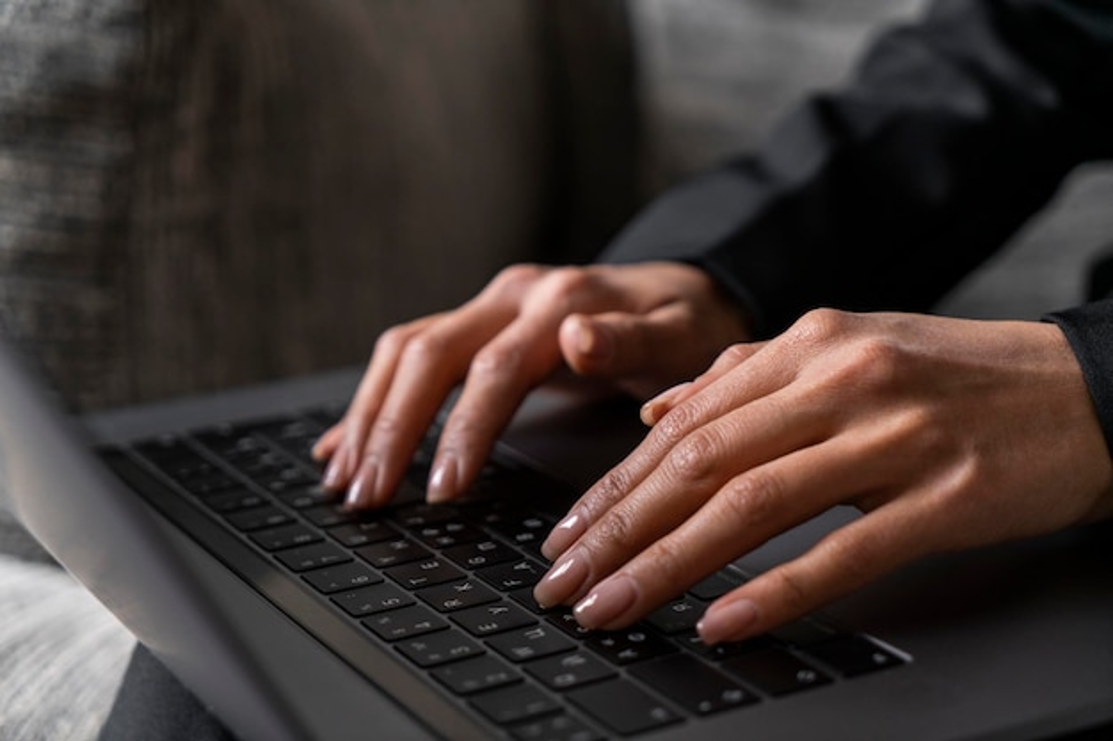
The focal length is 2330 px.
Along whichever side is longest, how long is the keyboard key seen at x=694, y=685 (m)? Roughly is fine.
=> 0.03 metres.
